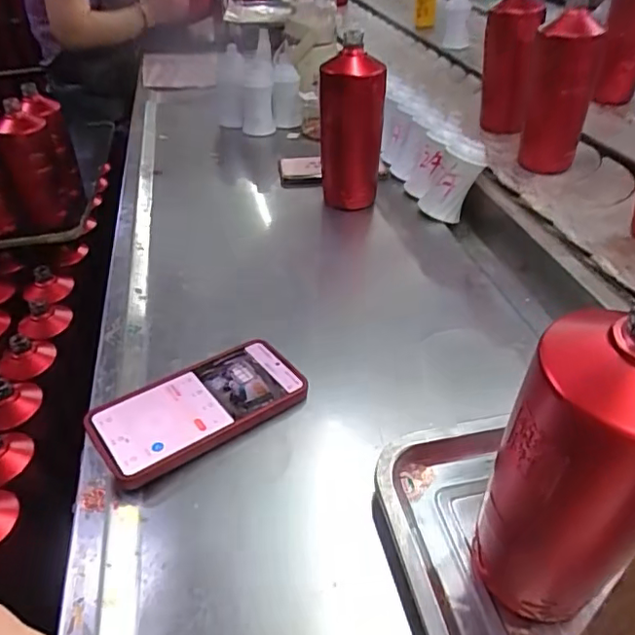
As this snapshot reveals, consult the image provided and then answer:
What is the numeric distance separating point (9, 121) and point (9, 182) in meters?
0.101

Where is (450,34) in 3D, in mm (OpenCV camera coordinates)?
(346, -736, 1450)

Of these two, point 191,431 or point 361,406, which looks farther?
point 361,406

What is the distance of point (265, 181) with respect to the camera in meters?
1.026

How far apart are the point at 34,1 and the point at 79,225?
612mm

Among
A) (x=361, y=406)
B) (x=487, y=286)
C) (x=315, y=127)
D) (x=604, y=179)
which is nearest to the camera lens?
(x=487, y=286)

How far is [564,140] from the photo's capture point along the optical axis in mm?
780

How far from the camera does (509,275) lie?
681mm

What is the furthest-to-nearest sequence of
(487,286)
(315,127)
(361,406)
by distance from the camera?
1. (361,406)
2. (315,127)
3. (487,286)

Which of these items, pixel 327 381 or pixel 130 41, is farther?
pixel 130 41

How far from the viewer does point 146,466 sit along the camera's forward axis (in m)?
0.403

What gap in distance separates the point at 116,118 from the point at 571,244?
112.7 centimetres

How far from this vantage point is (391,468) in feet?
1.287

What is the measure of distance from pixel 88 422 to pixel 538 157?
2.237ft

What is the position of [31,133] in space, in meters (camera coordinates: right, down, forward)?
(-0.440, -0.282, 0.857)

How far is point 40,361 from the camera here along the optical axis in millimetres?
781

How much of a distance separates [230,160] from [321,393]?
51.0 centimetres

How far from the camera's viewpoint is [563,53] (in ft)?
2.474

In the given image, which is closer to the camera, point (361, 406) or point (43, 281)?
point (43, 281)

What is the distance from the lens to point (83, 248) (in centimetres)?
103.2

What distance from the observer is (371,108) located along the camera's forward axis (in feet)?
2.388

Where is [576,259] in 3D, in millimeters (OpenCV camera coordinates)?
(279, -63, 601)
